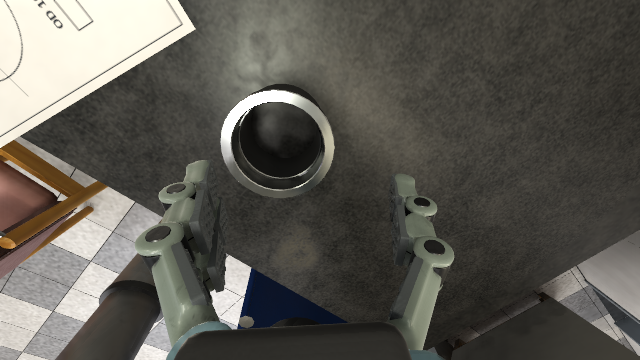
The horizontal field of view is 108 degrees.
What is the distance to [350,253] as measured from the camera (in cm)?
39.0

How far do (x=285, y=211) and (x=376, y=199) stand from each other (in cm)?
13.5

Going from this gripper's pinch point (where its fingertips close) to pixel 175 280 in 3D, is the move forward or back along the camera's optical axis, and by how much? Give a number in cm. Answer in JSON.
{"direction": "back", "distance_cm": 7.8}

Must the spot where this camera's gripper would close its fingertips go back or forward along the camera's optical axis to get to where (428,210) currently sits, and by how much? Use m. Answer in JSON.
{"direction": "back", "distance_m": 0.033}

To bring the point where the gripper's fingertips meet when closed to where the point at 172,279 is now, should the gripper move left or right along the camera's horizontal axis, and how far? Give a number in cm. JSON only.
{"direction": "left", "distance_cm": 3.4}

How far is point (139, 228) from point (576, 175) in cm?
177.8

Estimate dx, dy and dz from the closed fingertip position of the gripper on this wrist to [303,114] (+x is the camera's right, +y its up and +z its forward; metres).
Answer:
(-0.012, 0.086, 0.137)

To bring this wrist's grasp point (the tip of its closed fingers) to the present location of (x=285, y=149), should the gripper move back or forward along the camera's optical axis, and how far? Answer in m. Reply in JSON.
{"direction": "forward", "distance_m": 0.155}

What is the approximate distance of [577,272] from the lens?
1.85 meters

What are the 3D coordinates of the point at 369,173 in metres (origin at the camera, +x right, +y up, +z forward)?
(0.069, 0.009, 0.325)

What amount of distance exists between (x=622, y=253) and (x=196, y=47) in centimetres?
178.1

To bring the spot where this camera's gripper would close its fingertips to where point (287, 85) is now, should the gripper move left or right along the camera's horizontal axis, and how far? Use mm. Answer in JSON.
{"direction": "left", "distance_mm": 27}

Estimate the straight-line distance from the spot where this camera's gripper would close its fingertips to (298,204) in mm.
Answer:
197

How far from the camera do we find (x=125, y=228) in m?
1.35

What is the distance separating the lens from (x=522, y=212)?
0.38m

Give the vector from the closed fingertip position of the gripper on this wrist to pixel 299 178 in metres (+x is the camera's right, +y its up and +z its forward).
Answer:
(-0.013, 0.008, 0.103)

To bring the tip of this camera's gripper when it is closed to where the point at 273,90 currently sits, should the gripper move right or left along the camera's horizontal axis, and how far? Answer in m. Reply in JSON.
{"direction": "left", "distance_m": 0.030}

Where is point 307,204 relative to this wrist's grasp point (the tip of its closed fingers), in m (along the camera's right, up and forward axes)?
(-0.010, -0.029, 0.195)

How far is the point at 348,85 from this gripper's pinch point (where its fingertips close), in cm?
17.7

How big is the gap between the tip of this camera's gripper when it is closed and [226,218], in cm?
5.6
